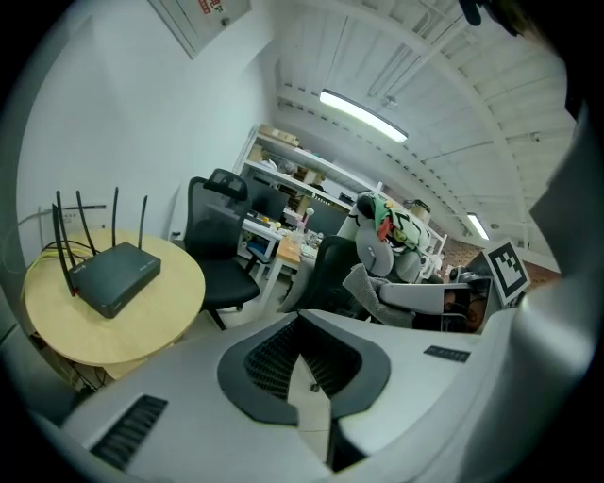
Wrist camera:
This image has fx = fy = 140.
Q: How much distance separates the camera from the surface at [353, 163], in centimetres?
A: 285.3
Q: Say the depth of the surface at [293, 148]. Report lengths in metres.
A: 1.872
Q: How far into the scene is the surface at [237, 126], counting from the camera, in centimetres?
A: 135.2
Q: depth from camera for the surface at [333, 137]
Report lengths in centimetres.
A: 244.7
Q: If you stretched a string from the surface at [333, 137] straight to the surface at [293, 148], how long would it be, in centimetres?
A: 117.8
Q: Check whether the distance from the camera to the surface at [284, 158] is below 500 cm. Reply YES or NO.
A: YES
